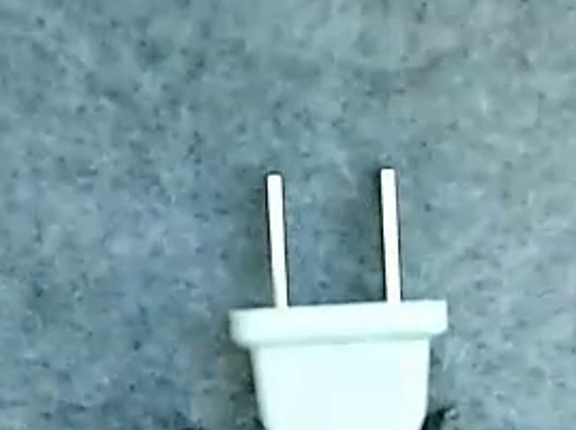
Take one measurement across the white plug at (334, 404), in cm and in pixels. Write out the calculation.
Physical span ≈ 1.9 cm
Opposite edges: (255, 391), (422, 419)
Span in pixels = sqrt((422 - 255)^2 + (419 - 391)^2) = 169 px
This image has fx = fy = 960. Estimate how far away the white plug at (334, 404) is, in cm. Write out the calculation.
Distance = focal length * physical span / span in pixels = 960 * 1.9 / 169 = 10.8 cm
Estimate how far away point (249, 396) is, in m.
0.123
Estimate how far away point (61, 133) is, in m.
0.113
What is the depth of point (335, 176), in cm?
11.3
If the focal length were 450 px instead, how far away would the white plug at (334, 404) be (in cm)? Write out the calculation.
Distance = focal length * physical span / span in pixels = 450 * 1.9 / 169 = 5.1 cm
